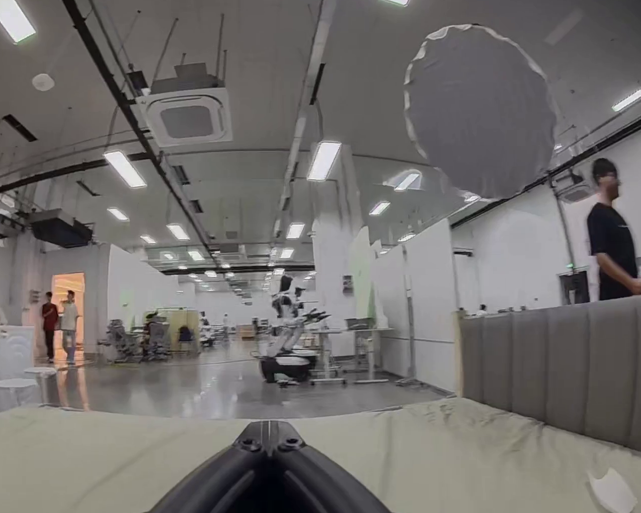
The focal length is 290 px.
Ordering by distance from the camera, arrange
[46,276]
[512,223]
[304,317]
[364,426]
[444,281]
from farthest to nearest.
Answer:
1. [512,223]
2. [46,276]
3. [304,317]
4. [444,281]
5. [364,426]

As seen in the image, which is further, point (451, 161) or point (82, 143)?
point (82, 143)

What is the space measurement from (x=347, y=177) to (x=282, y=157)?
170.2 centimetres

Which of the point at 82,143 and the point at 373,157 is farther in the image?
the point at 373,157

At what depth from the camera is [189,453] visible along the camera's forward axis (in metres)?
0.573

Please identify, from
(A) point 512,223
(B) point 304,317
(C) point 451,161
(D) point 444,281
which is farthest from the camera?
(A) point 512,223

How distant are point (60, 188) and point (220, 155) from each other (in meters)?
4.196

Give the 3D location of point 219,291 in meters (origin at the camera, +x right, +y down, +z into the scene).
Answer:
(-2.756, 0.917, 7.472)

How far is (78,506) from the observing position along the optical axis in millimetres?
234

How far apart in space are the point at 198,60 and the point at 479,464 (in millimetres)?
5754

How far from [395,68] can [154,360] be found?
7992 mm

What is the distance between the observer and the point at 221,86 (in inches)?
112.00

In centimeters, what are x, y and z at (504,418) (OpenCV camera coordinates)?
(64.2, 48.6, 73.4)

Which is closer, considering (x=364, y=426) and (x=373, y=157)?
(x=364, y=426)

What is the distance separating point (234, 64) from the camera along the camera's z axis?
4.228 m

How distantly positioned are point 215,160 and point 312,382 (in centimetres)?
567.4

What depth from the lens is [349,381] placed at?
376.4 cm

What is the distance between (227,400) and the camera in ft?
9.271

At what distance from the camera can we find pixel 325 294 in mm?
6321

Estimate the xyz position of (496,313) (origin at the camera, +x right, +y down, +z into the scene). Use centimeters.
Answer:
(68.5, 18.6, 97.2)

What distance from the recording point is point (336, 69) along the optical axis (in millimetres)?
4520

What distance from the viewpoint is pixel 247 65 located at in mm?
4309

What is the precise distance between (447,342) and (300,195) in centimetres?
569.9
